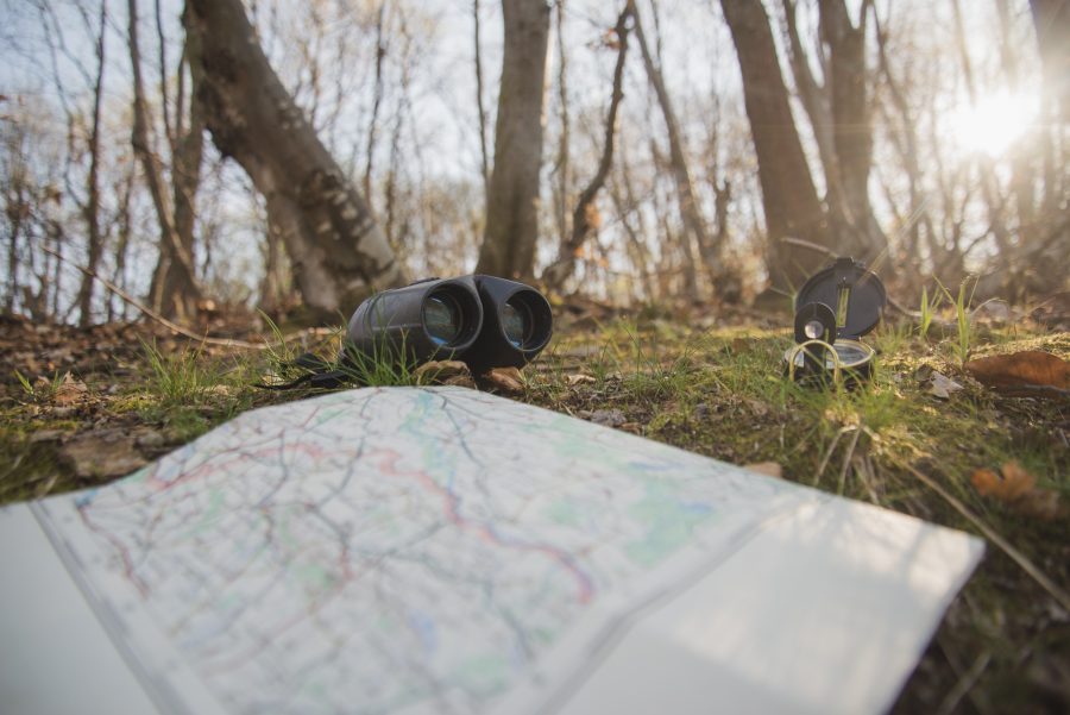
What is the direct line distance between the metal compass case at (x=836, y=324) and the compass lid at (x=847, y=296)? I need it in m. 0.074 m
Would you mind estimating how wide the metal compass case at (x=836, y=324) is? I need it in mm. 53 mm
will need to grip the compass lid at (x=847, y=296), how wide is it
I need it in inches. 2.4 in
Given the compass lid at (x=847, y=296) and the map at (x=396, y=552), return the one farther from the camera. The compass lid
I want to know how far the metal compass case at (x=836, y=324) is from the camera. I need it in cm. 46.4 cm
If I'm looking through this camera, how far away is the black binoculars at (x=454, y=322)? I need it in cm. 52.4 cm
